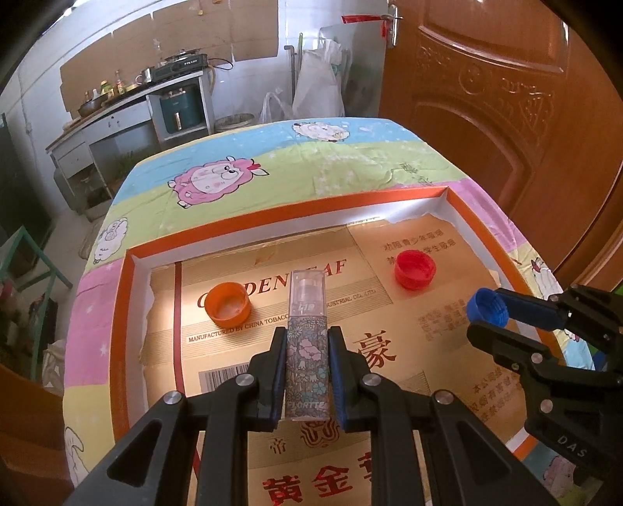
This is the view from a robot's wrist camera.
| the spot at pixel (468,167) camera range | 499mm. |
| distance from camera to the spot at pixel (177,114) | 1056mm. |
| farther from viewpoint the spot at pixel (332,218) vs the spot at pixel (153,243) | The spot at pixel (332,218). |
